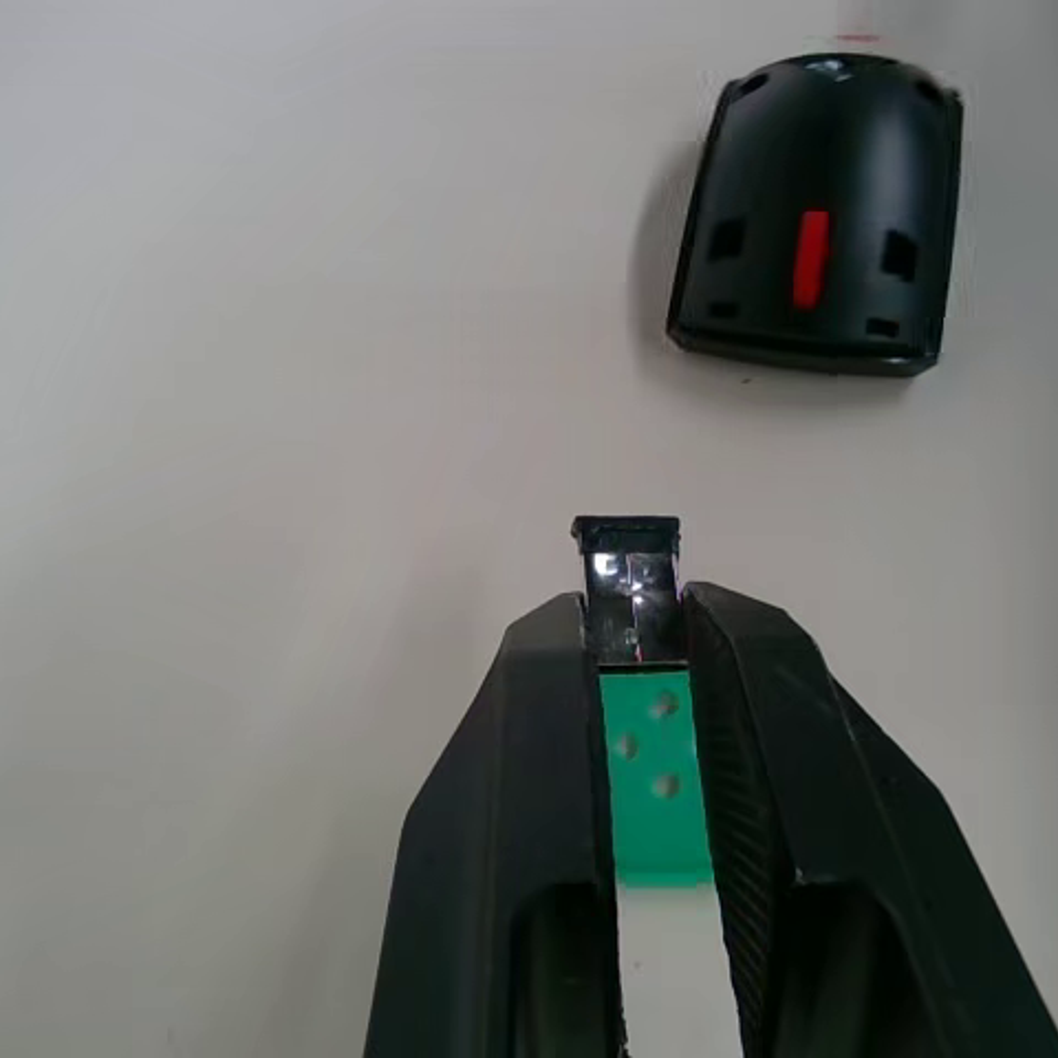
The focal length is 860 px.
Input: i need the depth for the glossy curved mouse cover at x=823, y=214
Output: 7.1 in from the camera.
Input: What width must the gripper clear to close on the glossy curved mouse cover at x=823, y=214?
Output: 2.2 in wide.
